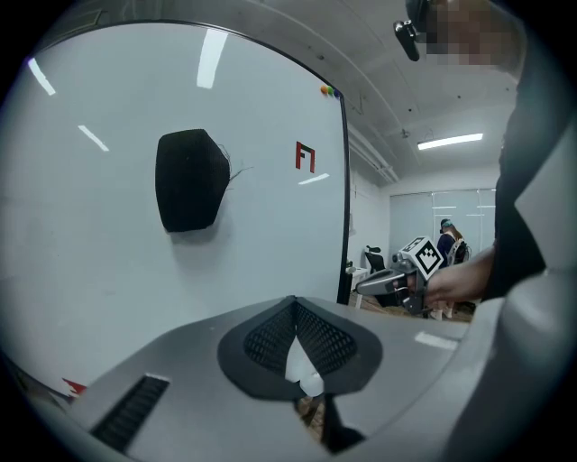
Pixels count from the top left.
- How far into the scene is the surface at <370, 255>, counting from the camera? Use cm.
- 255.4 cm
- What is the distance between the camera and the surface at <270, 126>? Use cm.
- 20.6 cm
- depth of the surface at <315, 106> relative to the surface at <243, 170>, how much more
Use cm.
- 7.9 cm
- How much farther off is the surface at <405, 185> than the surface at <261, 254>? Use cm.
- 243.7 cm
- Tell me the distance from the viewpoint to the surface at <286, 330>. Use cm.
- 8.8 cm
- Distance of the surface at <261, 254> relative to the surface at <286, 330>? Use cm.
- 13.3 cm
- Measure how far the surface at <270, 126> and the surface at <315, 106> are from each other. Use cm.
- 17.0 cm
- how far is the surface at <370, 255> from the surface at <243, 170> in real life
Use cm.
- 300.1 cm
